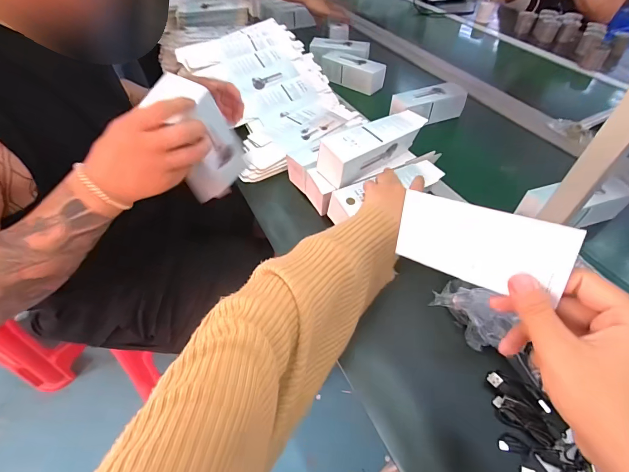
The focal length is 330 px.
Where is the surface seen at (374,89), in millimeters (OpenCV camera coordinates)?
(156, -377, 863)

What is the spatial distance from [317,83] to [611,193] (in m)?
0.619

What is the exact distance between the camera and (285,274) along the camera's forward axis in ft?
0.979

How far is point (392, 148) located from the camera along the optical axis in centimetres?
54.8

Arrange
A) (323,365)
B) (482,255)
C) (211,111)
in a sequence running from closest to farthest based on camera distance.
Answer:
(482,255)
(323,365)
(211,111)

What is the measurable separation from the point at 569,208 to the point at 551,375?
0.959ft

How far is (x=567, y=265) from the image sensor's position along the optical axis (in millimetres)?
207

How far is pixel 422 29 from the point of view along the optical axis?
1466 millimetres

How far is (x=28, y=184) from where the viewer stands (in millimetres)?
420

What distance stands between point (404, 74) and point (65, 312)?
972 millimetres

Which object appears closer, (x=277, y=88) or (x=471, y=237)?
(x=471, y=237)

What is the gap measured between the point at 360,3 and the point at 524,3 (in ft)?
2.698

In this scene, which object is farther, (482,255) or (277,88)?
(277,88)

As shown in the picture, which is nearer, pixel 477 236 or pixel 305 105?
pixel 477 236

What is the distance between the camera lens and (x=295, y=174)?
61.6cm

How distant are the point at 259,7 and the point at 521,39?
958 mm

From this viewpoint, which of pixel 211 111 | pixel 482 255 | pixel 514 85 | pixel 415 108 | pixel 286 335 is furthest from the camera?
pixel 514 85

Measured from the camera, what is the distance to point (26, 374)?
3.373 feet

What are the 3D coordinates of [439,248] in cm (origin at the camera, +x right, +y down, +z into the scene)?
(10.1, 1.0, 26.9)

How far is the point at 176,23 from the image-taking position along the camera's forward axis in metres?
1.075

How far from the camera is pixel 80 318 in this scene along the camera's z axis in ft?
1.896

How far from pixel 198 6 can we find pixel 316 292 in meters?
1.159

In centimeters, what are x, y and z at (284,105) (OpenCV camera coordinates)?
(-7.0, -29.7, 76.6)
